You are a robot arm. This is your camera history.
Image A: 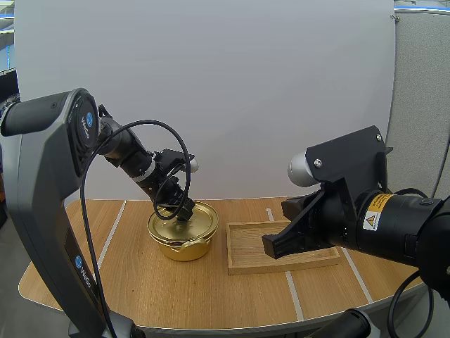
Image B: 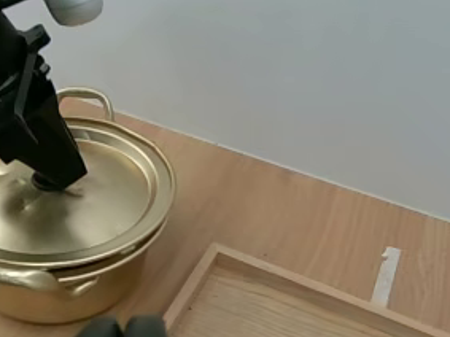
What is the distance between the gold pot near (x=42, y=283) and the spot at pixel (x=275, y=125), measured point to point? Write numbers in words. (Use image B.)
Twenty-nine centimetres
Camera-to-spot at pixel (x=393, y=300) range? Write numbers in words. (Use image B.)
Forty-seven centimetres
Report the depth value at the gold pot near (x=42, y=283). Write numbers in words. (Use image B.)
Thirty-five centimetres
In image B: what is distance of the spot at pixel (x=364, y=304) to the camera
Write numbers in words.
Forty-four centimetres
